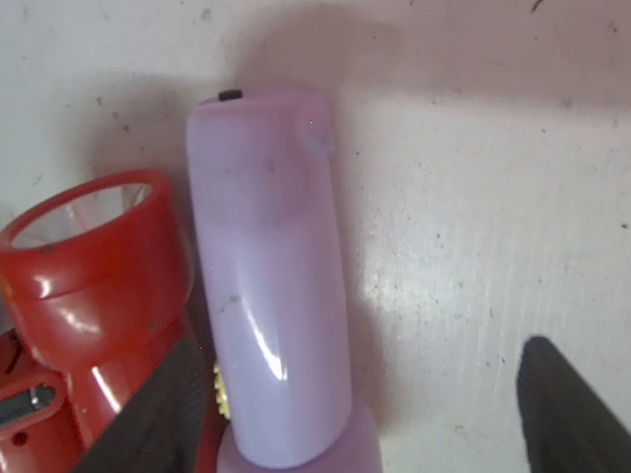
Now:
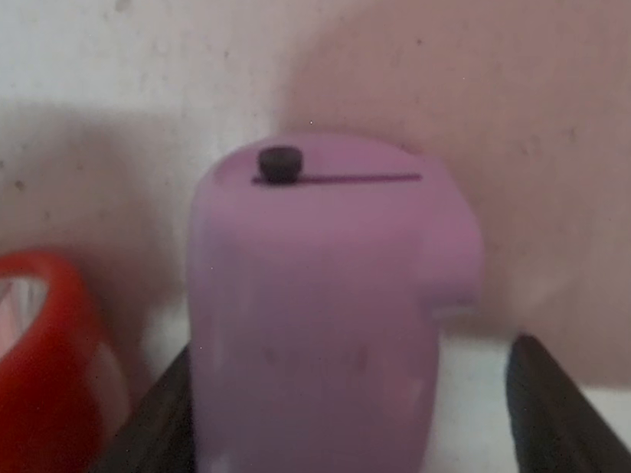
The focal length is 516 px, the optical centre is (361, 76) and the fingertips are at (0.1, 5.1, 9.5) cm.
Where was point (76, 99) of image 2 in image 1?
[170, 73]
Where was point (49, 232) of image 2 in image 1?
[142, 160]
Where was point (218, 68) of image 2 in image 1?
[258, 53]
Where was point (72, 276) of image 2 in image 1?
[162, 178]
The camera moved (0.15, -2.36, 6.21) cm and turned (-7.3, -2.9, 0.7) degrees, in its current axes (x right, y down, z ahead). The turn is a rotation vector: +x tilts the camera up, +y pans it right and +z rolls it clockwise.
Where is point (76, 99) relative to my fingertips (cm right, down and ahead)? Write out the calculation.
In image 1: (170, 73)
Lens distortion: small
Without the rotation = (170, 73) rotated by (7.3, 2.9, -0.7) degrees = (197, 10)
Parallax in x = 197 - 76 = 121 px
Pixels from centre = 197 - 361 = -164 px
Depth = (focal length * move right - pixels from centre * move ahead) / parallax = (516 * 0.15 - (-164) * 6.21) / 121 = (77.4 - (-1018.44)) / 121 = 1095.84 / 121 = 9.1 cm
Right of the camera = (x - centre x) * depth / focal length = (76 - 361) * 9.1 / 516 = -5.0 cm
Down from the camera = (y - centre y) * depth / focal length = (99 - 76) * 9.1 / 516 = 0.4 cm
Offset = (right, down, depth) - fingertips = (-5.0, 0.4, 9.1) - (0.1, 5.1, 9.5) = (-5.1, -4.7, -0.4) cm
Is that point where the fingertips would close? no
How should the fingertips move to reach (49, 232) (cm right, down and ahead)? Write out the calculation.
In image 1: (142, 160)
Lens distortion: small
Without the rotation = (142, 160) rotated by (7.3, 2.9, -0.7) degrees = (175, 95)
Parallax in y = 95 - 232 = -137 px
Pixels from centre = 95 - 76 = 19 px
Depth = (focal length * move down - pixels from centre * move ahead) / parallax = (516 * (-2.36) - 19 * 6.21) / (-137) = (-1217.76 - 117.99) / (-137) = -1335.75 / (-137) = 9.8 cm
Right of the camera: about -5.9 cm
Down from the camera: about 2.8 cm
Offset = (right, down, depth) - fingertips = (-5.9, 2.8, 9.8) - (0.1, 5.1, 9.5) = (-6.0, -2.3, 0.3) cm
Is that point where the fingertips would close? no
